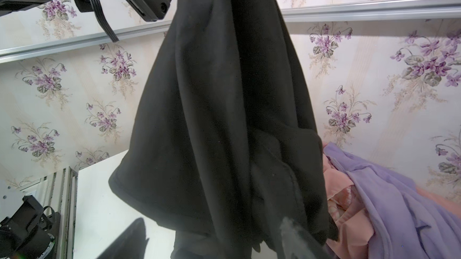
(1) quick one: does the black cloth located at 209,102 move right or left to get to the lavender cloth located at 415,242?
Solution: right
(2) Image question: is the lavender cloth located at 415,242 up or down from the black cloth located at 209,102?
Solution: down
(3) Measured from the camera, is the lavender cloth located at 415,242 closer or farther than the black cloth located at 209,102?
Solution: farther
